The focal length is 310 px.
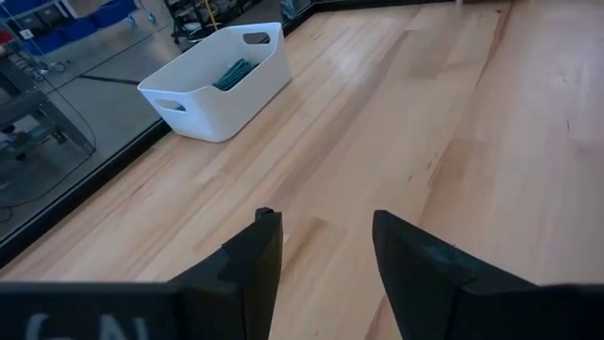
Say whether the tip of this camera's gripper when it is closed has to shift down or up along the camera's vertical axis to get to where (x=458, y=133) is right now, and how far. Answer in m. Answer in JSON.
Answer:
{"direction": "up", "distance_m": 0.060}

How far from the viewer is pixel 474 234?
230mm

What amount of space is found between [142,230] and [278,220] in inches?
11.50

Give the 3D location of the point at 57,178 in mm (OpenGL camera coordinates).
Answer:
(-1814, -42, -2217)

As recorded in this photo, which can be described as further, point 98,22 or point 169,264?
point 98,22

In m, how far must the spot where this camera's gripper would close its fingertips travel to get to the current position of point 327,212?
0.174

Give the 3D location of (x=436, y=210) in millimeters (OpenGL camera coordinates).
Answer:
(110, -31, -254)

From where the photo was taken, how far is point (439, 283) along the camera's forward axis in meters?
0.066

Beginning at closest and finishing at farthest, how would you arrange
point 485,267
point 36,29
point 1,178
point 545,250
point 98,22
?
1. point 485,267
2. point 545,250
3. point 1,178
4. point 36,29
5. point 98,22

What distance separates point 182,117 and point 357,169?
0.249m

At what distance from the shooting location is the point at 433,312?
0.068 m

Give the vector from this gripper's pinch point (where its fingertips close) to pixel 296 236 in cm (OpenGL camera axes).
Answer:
(-1.7, -3.7, -16.2)

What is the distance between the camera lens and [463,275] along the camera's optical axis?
0.063m

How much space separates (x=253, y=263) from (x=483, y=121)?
12.78 inches

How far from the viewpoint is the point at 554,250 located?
0.207 meters

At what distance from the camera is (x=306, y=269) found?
0.808 ft

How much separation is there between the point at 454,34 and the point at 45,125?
3.332 meters

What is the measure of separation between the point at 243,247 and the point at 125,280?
275 millimetres

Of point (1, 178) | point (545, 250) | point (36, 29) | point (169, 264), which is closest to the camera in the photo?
point (545, 250)

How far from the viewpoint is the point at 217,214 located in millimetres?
318

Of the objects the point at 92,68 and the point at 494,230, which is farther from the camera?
the point at 92,68

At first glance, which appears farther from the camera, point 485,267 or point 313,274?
point 313,274

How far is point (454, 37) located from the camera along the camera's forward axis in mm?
460

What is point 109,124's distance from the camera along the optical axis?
2.704 m

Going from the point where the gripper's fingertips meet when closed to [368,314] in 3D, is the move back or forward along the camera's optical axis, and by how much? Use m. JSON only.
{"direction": "forward", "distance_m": 0.100}

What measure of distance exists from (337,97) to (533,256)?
0.949 feet

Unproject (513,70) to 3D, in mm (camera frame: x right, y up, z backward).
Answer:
(251, 123, -362)
